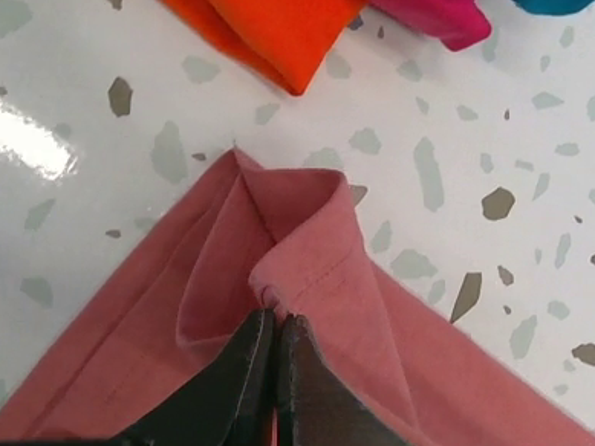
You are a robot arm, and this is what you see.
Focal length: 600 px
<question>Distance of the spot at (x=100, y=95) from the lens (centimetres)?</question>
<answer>Close to 21.1 cm.</answer>
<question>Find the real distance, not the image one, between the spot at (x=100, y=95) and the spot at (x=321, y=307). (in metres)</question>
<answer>Approximately 0.110 m.</answer>
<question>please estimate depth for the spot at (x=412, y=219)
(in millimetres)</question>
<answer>The depth is 254 mm.</answer>
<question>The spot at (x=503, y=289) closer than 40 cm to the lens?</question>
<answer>yes</answer>
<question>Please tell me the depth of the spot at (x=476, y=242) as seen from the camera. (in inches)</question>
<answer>Its depth is about 10.5 in.</answer>
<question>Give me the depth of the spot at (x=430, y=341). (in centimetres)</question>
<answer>25.4 cm.</answer>
